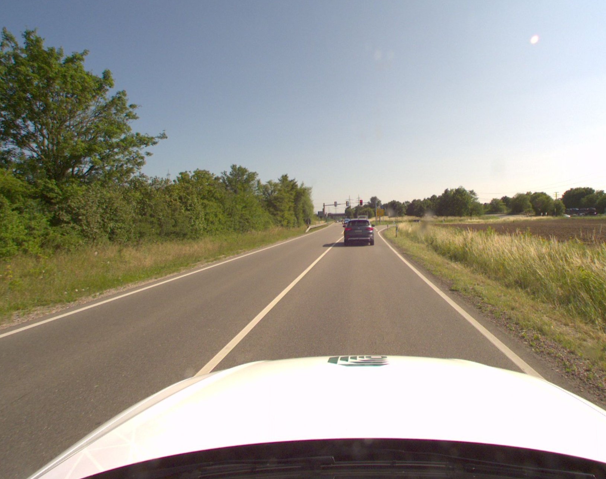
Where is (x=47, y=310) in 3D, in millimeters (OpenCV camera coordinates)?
(-4607, 1260, 7503)

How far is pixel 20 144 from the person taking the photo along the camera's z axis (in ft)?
51.1

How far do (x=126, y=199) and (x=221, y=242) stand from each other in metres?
6.63

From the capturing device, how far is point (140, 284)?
9.94m

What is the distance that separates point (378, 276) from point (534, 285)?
375 centimetres

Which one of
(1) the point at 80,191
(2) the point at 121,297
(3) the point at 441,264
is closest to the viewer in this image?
(2) the point at 121,297

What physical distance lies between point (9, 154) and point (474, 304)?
589 inches

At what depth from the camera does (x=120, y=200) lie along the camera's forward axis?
15163 mm

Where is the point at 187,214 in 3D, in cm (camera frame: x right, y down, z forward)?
(-597, -134, 2038)

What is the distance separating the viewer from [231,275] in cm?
1065

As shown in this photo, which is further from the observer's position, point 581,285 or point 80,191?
point 80,191

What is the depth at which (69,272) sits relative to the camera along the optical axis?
35.5 ft

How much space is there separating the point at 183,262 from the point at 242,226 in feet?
46.0

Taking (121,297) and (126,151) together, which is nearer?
(121,297)

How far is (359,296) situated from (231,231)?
20.6 meters

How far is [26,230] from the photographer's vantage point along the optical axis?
1153 centimetres

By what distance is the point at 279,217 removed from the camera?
146ft

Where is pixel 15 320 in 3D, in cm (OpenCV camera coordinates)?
(-466, 129, 683)

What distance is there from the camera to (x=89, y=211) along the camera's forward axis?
13267 mm

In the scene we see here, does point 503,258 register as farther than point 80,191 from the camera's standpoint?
No

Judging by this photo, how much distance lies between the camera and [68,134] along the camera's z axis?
43.6 feet

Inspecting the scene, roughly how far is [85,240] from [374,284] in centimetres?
998

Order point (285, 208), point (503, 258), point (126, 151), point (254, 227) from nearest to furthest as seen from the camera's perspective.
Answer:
point (503, 258) → point (126, 151) → point (254, 227) → point (285, 208)
